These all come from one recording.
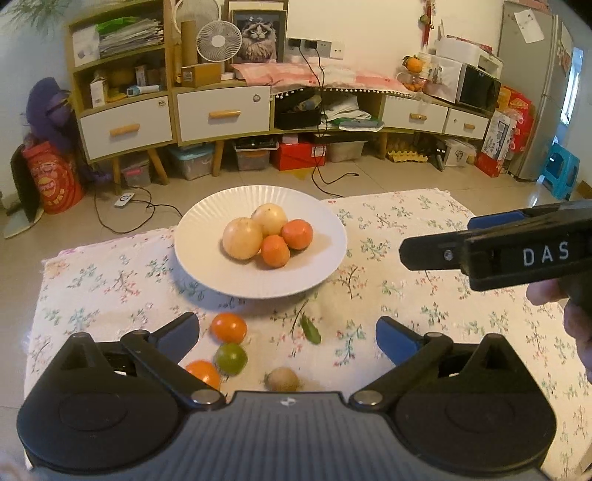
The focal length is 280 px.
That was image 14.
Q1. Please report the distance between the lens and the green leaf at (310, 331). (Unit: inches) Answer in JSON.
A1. {"value_in": 11.0}

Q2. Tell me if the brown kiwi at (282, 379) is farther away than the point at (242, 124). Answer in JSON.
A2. {"value": false}

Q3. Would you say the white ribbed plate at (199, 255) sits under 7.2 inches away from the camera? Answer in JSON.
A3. {"value": false}

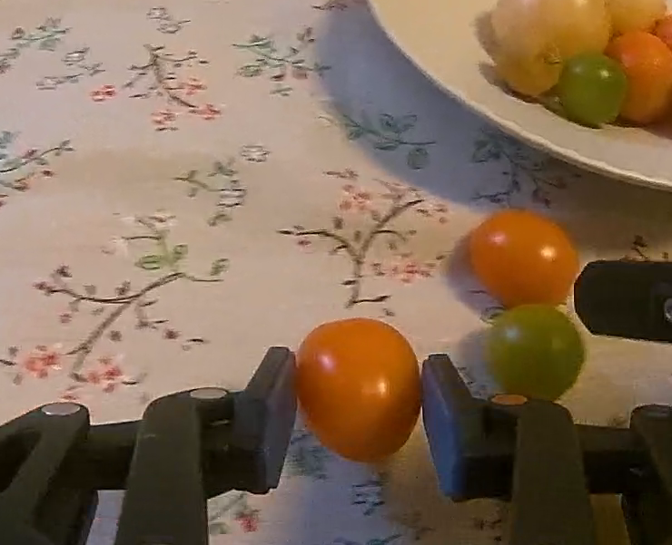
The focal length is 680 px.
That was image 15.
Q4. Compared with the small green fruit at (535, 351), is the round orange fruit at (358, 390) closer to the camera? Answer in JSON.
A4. {"value": true}

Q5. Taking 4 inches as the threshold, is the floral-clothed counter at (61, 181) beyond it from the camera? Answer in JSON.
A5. {"value": true}

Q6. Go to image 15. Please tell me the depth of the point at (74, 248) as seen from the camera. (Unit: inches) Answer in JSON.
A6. {"value_in": 8.2}

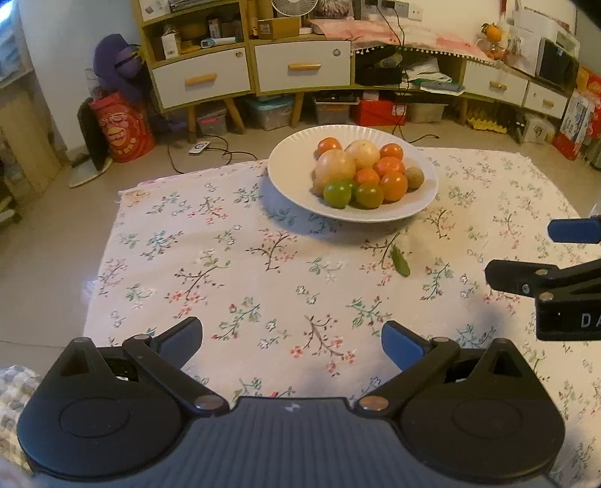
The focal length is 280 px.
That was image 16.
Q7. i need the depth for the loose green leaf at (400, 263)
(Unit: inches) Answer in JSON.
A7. {"value_in": 10.8}

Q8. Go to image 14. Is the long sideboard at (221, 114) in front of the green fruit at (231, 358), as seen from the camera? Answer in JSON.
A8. {"value": false}

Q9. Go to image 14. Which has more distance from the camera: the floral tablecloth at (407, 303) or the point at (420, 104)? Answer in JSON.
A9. {"value": "point at (420, 104)"}

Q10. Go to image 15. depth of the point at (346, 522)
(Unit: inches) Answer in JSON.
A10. {"value_in": 6.7}

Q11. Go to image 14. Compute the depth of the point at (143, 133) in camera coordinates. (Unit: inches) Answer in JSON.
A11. {"value_in": 34.2}

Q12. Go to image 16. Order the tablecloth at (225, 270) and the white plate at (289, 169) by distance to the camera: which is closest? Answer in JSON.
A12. {"value": "tablecloth"}

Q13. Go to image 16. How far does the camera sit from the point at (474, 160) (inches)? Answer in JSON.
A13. {"value_in": 15.3}

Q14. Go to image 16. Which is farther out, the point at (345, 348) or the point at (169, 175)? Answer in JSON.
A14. {"value": "point at (169, 175)"}

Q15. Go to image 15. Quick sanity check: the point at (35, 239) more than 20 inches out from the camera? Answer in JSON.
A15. {"value": false}

